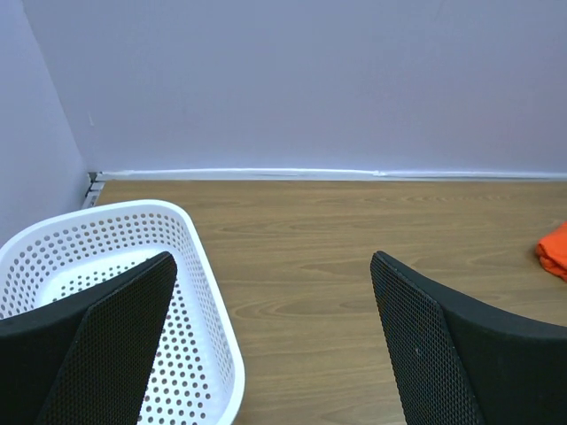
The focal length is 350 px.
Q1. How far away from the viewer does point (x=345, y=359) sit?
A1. 44.9 centimetres.

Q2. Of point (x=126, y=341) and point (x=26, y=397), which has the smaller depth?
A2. Point (x=26, y=397).

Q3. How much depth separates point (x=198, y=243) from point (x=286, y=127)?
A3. 24.3 centimetres.

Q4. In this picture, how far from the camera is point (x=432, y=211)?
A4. 68.9 centimetres.

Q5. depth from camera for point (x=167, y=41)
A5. 56.7 centimetres.

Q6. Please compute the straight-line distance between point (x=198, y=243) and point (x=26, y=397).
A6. 39.5 centimetres.

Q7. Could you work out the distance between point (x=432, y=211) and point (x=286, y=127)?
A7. 33.7 centimetres.

